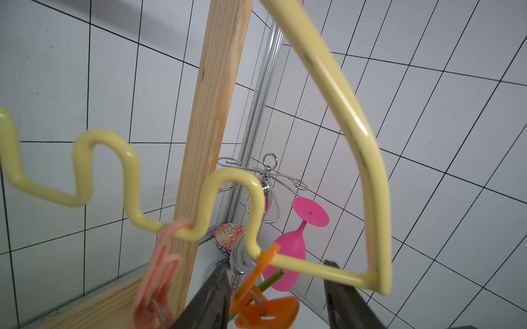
Q1. In gripper coordinates, how is the pink clip at x=151, y=306 offset from the fingertips (cm)? Leave out the unit. Count right and up and forward as positive.
A1. -6.4, -1.8, -0.7

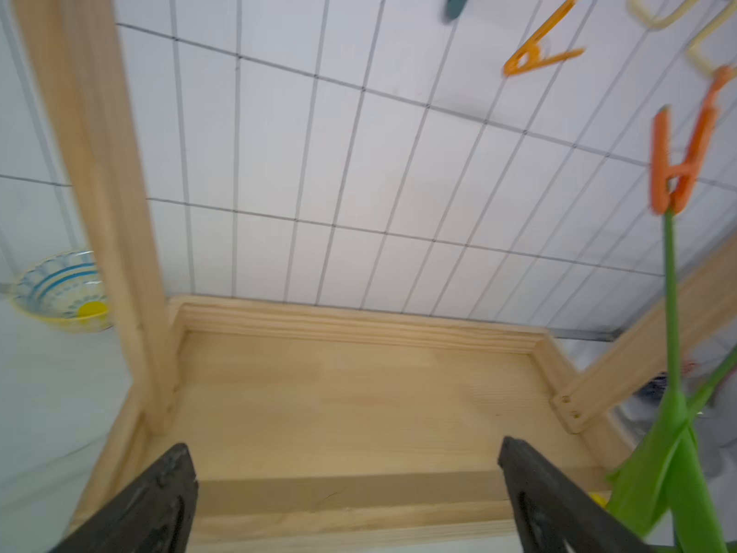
Q2. In gripper coordinates, how is the orange clip at x=530, y=50 offset from the fingertips (cm)? Leave out the unit. Count right and up and forward as positive.
A2. 19.5, 13.9, 32.3

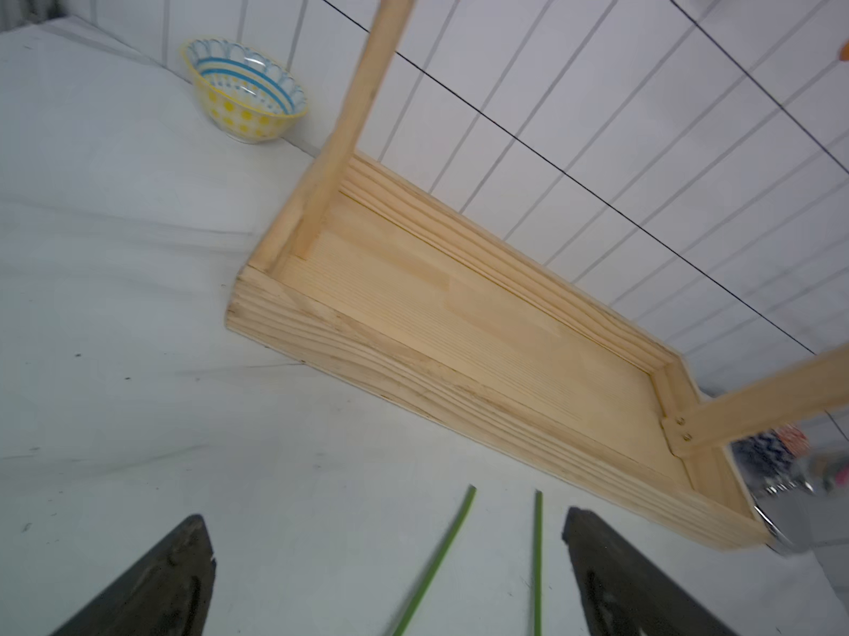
Q3. In gripper coordinates, how is the patterned bowl at x=240, y=68 offset from the fingertips (cm)? Leave out the unit. Count right and up and forward as positive.
A3. -14.1, 13.8, 37.2

